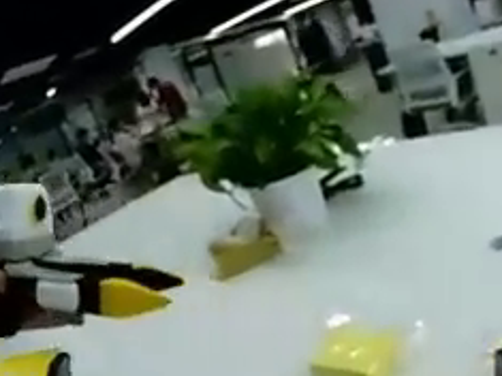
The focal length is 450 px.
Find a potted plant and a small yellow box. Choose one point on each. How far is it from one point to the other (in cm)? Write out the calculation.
Potted plant: at (270, 146), depth ≈ 80.3 cm
Small yellow box: at (355, 359), depth ≈ 43.7 cm
Difference in the image plane ≈ 25.3 cm
Depth difference = 80.3 - 43.7 = 36.6 cm
Total distance = √(difference in the image plane² + depth difference²) = √(25.3² + 36.6²) = 44.5 cm
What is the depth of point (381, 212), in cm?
88.8
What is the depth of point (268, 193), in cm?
88.3
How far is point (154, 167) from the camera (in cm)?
581.5
